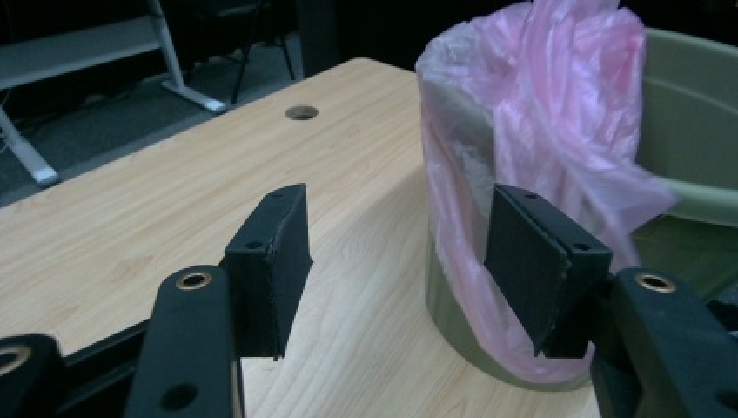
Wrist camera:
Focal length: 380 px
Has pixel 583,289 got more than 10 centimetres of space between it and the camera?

No.

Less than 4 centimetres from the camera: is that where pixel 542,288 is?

No.

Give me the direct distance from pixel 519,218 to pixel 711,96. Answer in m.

Close to 0.259 metres.

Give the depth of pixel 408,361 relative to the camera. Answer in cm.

It's roughly 28.4 centimetres from the lens.

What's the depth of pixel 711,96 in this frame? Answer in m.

About 0.249 metres.

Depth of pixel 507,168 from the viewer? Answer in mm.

Approximately 164 millimetres.

